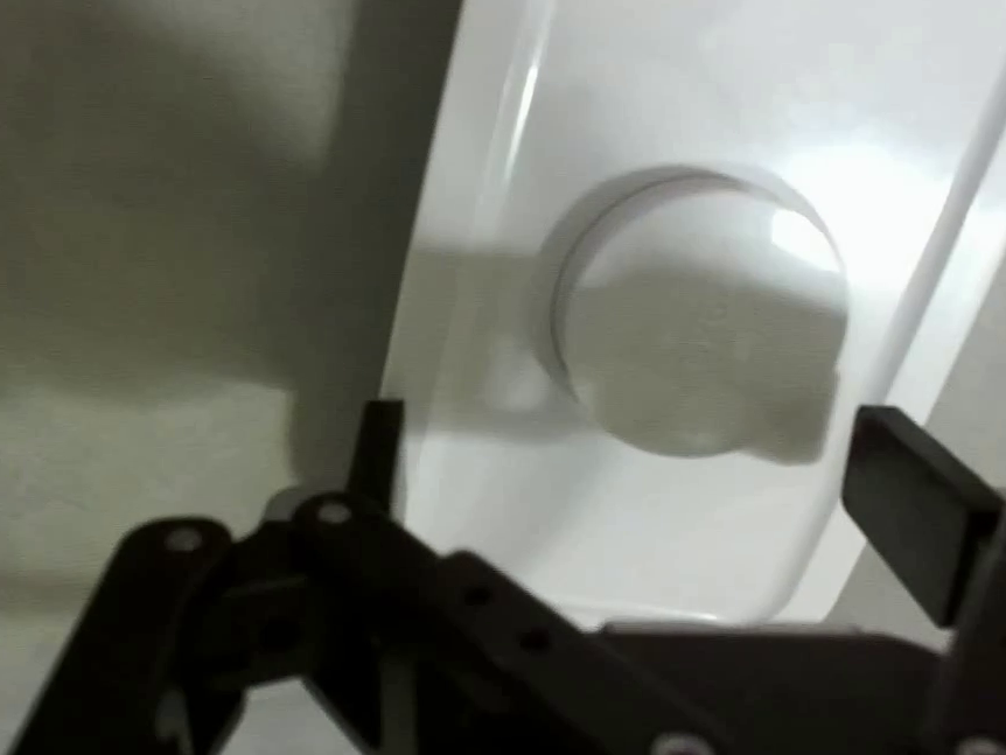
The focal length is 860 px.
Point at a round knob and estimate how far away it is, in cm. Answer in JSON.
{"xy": [699, 303], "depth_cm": 15.7}
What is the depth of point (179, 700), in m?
0.09
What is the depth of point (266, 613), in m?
0.11
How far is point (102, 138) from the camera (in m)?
0.17
